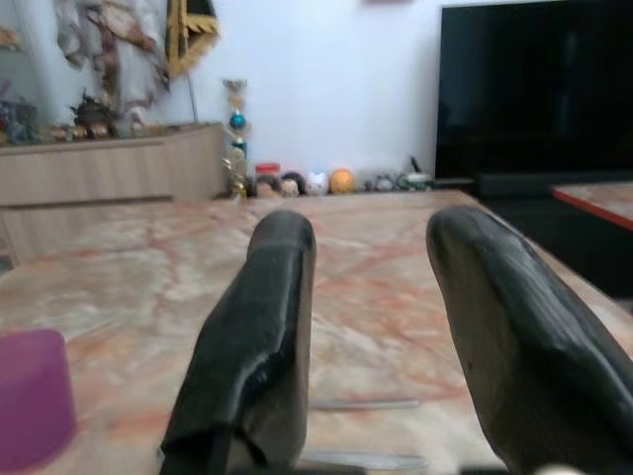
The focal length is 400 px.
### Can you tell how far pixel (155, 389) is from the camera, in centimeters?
Approximately 37.5 centimeters.

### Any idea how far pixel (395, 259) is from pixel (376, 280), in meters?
Around 0.079 meters, point to point.

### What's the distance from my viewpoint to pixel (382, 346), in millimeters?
416 millimeters, roughly.

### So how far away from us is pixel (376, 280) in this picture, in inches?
That's 22.2 inches.

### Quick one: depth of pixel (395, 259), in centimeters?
I'd say 62.9 centimeters.

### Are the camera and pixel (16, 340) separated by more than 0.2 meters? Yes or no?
Yes.

